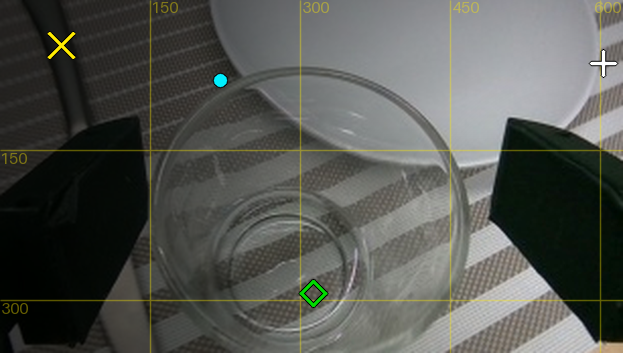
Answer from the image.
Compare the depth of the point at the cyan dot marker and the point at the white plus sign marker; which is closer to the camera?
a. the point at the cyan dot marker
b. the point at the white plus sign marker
a
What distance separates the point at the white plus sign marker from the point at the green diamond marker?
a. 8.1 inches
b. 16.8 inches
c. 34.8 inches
a
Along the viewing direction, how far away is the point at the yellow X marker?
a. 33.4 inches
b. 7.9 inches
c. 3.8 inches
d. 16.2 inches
b
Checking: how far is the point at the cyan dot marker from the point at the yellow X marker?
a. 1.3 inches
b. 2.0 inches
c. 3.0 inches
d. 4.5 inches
c
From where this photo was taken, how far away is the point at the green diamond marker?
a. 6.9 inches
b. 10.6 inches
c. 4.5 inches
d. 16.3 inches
a
